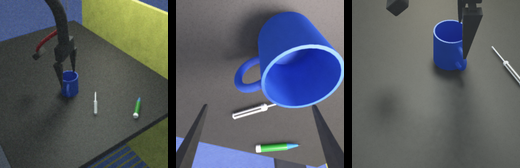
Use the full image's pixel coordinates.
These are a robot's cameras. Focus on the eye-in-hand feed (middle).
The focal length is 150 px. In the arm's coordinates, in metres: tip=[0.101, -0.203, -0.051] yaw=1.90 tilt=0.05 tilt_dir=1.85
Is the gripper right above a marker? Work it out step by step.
Marker: at (275, 146)
Where the gripper would land: (258, 89)
Error right in the image: about 0.049 m
Error up in the image: about -0.275 m
Image right, in the arm's axes = (cos(yaw), sin(yaw)) = (cos(1.90), sin(1.90)) = (-0.323, 0.946)
Image up, in the arm's axes = (-sin(yaw), cos(yaw)) = (-0.946, -0.323)
Move = error right * image right + error up * image up = 0.049 * (-0.323, 0.946) + (-0.275) * (-0.946, -0.323) = (0.244, 0.135) m
New position = tip + move = (0.101, -0.203) + (0.244, 0.135) = (0.345, -0.068) m
Distance to move = sqrt(0.244^2 + 0.135^2) = 0.279 m
Lined up (within 0.02 m)? 0.279 >= 0.02, so no
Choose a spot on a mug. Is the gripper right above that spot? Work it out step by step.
Mug: at (296, 68)
Where the gripper would land: (258, 89)
Error right in the image: about 0.057 m
Error up in the image: about -0.013 m (measured in the arm's xy plane; from this camera angle, the point appears above the landing spot)
Image right, in the arm's axes = (cos(yaw), sin(yaw)) = (cos(1.90), sin(1.90)) = (-0.323, 0.946)
Image up, in the arm's axes = (-sin(yaw), cos(yaw)) = (-0.946, -0.323)
Move = error right * image right + error up * image up = 0.057 * (-0.323, 0.946) + (-0.013) * (-0.946, -0.323) = (-0.006, 0.058) m
New position = tip + move = (0.101, -0.203) + (-0.006, 0.058) = (0.095, -0.145) m
Distance to move = sqrt((-0.006)^2 + 0.058^2) = 0.058 m
Lined up (within 0.02 m)? 0.058 >= 0.02, so no
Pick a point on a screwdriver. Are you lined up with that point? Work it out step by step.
Screwdriver: at (251, 110)
Where the gripper would land: (258, 89)
Error right in the image: about -0.011 m
Error up in the image: about -0.119 m
Image right, in the arm's axes = (cos(yaw), sin(yaw)) = (cos(1.90), sin(1.90)) = (-0.323, 0.946)
Image up, in the arm's axes = (-sin(yaw), cos(yaw)) = (-0.946, -0.323)
Move = error right * image right + error up * image up = -0.011 * (-0.323, 0.946) + (-0.119) * (-0.946, -0.323) = (0.116, 0.028) m
New position = tip + move = (0.101, -0.203) + (0.116, 0.028) = (0.217, -0.175) m
Distance to move = sqrt(0.116^2 + 0.028^2) = 0.119 m
Lined up (within 0.02 m)? 0.119 >= 0.02, so no
